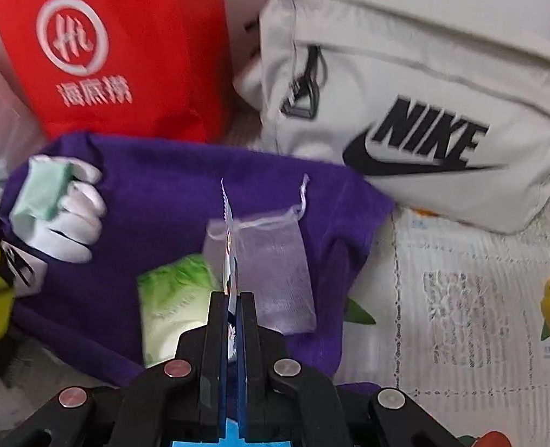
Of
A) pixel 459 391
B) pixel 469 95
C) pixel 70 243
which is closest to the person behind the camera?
pixel 459 391

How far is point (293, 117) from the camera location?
0.897 ft

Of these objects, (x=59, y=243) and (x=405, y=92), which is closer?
(x=405, y=92)

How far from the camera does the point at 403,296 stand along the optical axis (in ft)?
0.78

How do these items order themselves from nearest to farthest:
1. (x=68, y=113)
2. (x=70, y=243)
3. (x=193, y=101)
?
(x=70, y=243) → (x=193, y=101) → (x=68, y=113)

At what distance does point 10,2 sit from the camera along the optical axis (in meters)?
0.20

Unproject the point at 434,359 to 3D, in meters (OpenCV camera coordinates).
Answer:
(0.115, 0.095, 0.204)

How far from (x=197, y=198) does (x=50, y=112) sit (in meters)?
0.22

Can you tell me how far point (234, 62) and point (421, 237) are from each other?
27.6 centimetres

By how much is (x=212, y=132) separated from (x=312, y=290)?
19.0 cm

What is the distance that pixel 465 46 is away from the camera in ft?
0.69

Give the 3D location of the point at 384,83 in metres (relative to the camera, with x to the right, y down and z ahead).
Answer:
(0.087, -0.106, 0.232)

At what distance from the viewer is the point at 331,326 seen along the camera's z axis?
7.72 inches

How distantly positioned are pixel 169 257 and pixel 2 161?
279 mm

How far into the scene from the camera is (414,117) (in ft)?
0.77

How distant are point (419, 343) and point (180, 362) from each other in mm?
192

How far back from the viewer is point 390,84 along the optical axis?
23.1 cm

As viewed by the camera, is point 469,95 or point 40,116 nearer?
point 469,95

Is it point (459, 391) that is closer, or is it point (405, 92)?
point (459, 391)

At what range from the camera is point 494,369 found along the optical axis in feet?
0.64

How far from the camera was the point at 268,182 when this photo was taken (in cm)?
29.2

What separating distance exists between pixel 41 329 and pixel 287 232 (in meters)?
0.20

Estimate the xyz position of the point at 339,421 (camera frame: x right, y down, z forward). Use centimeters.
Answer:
(1.5, 4.2, 6.2)
